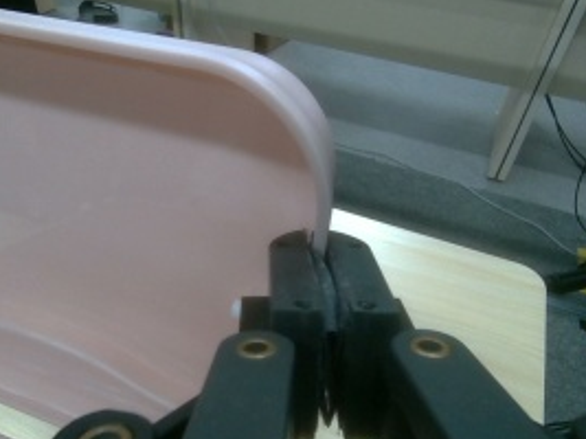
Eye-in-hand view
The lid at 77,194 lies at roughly 166 millimetres from the camera.
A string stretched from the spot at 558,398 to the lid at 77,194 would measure 1171 millimetres.
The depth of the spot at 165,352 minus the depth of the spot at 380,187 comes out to -1372 millimetres.
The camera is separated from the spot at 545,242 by 1419 millimetres.
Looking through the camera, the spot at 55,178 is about 166 millimetres away.
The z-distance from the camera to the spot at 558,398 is 1051 millimetres.
